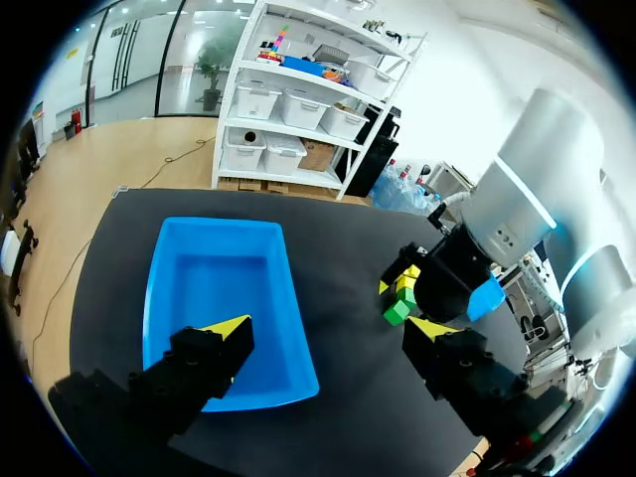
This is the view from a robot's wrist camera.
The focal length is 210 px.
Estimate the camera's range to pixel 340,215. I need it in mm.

488 mm from the camera.

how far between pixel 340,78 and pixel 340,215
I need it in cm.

Just about 135.0 cm.

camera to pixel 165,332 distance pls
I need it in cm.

It's 17.6 cm away.

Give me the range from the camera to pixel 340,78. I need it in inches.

It's roughly 46.8 in from the lens.

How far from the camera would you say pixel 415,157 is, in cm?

I'd say 240.6 cm.

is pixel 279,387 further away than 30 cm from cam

no

